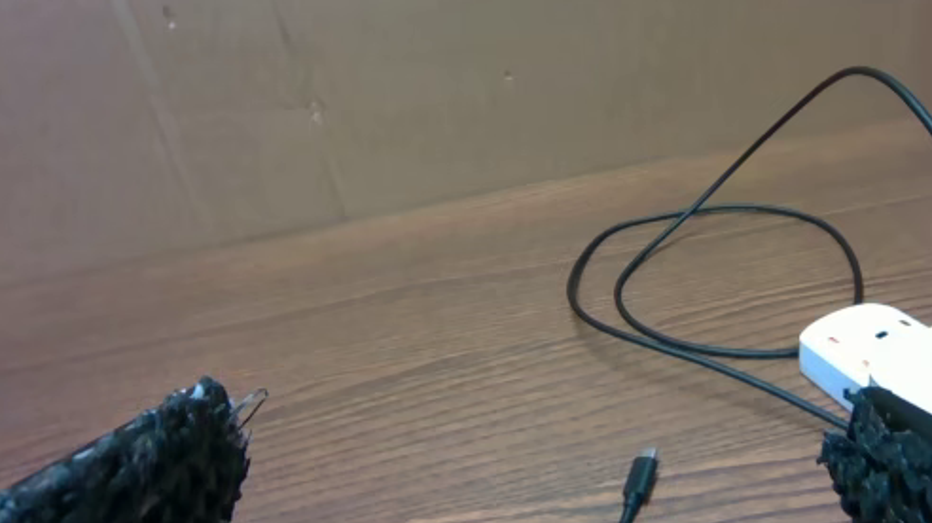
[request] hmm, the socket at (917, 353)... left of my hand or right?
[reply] Right.
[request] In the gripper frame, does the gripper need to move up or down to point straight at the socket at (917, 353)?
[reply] Down.
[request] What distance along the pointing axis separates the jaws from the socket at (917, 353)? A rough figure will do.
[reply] 6 inches.
